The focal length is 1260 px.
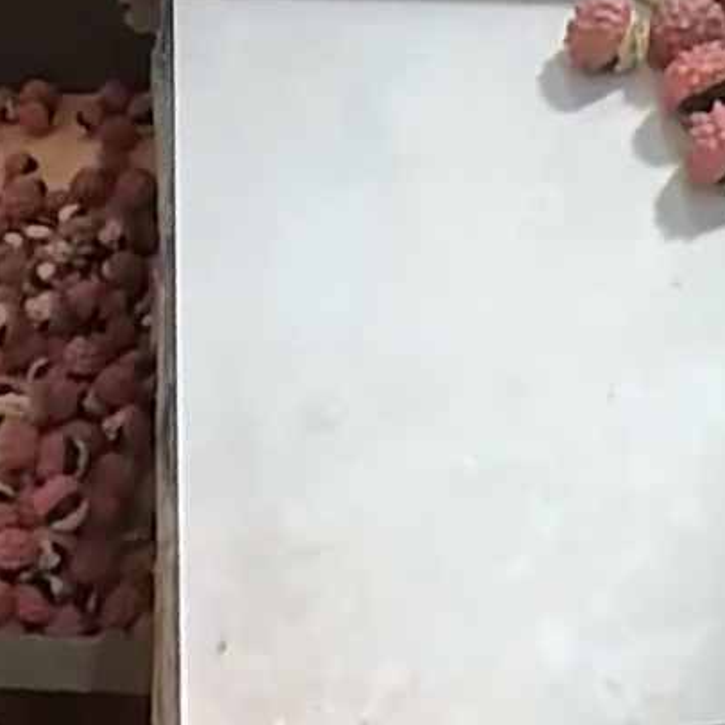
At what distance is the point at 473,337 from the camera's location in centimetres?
28.1

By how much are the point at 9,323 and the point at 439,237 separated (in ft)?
1.126

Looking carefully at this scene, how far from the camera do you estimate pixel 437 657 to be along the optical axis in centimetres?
24.3

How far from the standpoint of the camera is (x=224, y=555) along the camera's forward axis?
0.254m

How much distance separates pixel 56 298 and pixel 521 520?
1.334 feet

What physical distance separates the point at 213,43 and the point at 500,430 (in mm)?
146

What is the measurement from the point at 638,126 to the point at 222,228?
111 mm

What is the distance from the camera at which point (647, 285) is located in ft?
0.950

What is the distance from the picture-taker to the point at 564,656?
24.2 centimetres

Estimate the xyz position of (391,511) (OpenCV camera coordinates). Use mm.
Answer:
(6, 30, 260)

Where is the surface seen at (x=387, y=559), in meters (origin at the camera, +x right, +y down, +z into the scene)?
(0.005, 0.038, 0.254)

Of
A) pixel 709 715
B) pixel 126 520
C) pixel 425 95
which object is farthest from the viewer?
pixel 126 520

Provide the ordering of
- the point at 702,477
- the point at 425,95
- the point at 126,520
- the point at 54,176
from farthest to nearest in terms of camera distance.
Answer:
the point at 54,176 > the point at 126,520 > the point at 425,95 > the point at 702,477

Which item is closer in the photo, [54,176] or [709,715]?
[709,715]

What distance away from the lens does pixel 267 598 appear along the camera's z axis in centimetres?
24.9

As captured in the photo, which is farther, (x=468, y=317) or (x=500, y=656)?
(x=468, y=317)

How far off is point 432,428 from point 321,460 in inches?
0.95

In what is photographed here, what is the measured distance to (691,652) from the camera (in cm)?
24.3

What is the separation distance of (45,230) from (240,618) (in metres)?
0.471

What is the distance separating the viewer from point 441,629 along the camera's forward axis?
24.6 cm

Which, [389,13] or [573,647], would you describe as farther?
[389,13]

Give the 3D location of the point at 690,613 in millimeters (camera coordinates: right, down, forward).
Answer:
(63, 48, 247)

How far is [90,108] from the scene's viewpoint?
74.1 centimetres
